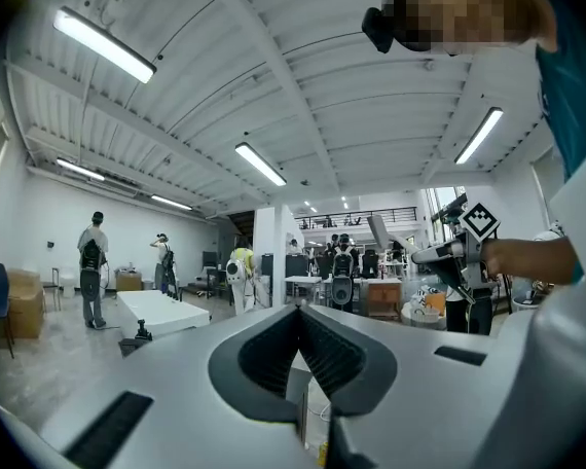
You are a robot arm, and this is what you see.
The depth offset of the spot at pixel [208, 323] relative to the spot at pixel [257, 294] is -5.9 ft.
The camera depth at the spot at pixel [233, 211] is 15.3 ft.
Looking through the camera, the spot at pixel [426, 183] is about 8.8 ft away.
